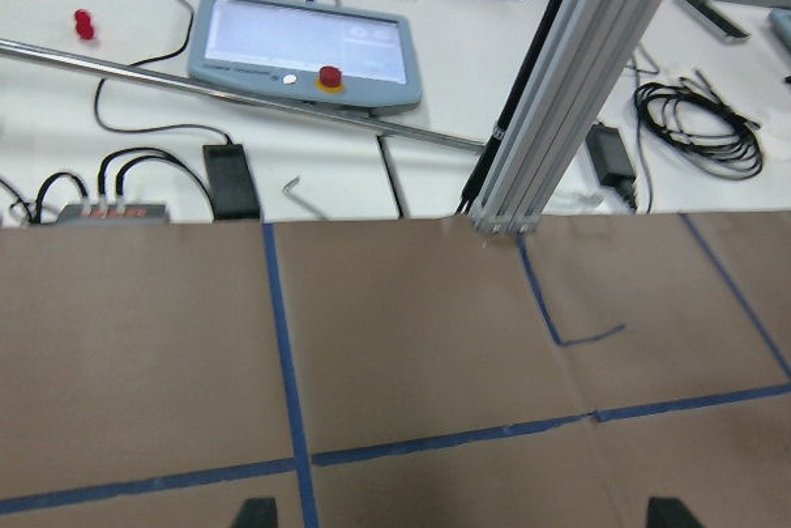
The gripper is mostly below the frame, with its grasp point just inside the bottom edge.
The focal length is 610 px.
(1) Should the end effector go left or right so it's aligned with the aluminium post at (547, 106)?
Solution: It's right for the aluminium post at (547, 106).
(2) How far does the camera sit from the aluminium post at (547, 106)? Round it.
Solution: It's 48 centimetres away.
(3) Based on the wrist camera, what up or down move of the end effector aligns it with the aluminium post at (547, 106)? Round it.
Solution: 17 centimetres up.
